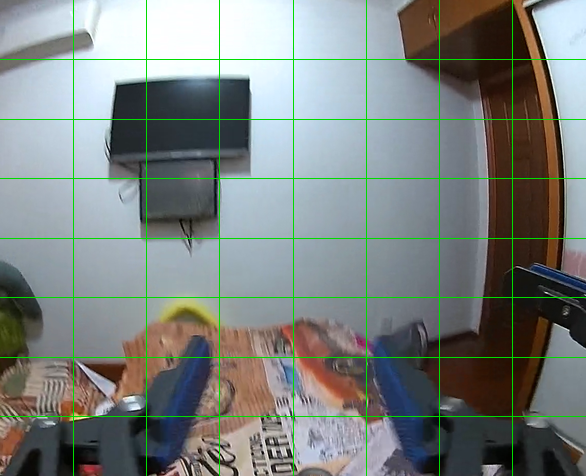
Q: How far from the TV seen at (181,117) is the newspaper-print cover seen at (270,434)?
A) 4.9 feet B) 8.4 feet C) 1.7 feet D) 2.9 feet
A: A
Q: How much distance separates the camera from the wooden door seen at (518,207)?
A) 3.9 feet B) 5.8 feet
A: B
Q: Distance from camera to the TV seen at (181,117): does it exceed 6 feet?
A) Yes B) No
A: B
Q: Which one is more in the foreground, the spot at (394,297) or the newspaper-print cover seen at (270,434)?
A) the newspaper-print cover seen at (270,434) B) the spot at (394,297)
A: A
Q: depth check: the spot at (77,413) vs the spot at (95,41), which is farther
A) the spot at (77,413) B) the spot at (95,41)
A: B
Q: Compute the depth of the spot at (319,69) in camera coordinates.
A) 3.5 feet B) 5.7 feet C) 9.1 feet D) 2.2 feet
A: B
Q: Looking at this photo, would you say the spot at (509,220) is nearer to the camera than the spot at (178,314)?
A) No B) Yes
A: A
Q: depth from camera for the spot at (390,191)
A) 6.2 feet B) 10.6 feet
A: A
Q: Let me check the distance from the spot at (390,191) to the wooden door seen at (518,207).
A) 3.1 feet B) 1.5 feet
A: A
